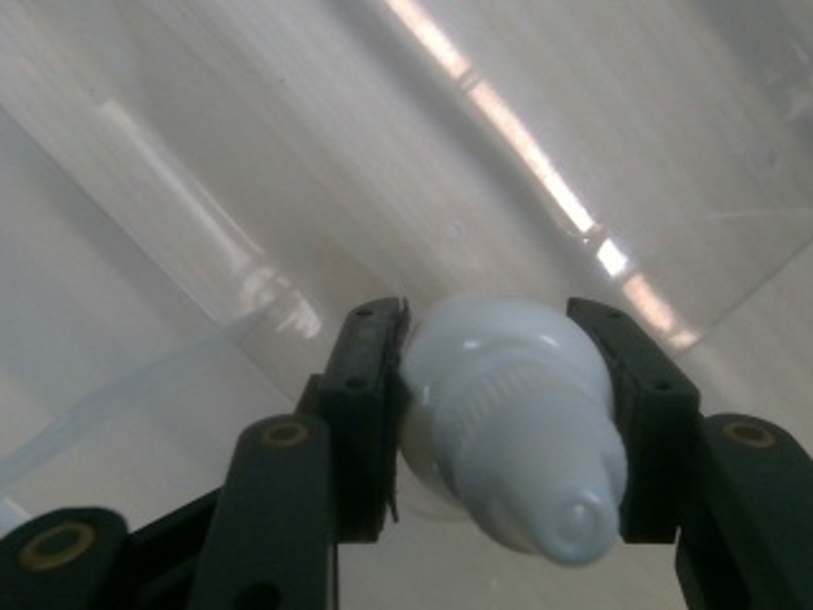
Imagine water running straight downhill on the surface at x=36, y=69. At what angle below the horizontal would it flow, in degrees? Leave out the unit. 0
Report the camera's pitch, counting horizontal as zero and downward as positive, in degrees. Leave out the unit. 80
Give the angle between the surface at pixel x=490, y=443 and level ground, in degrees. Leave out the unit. 55
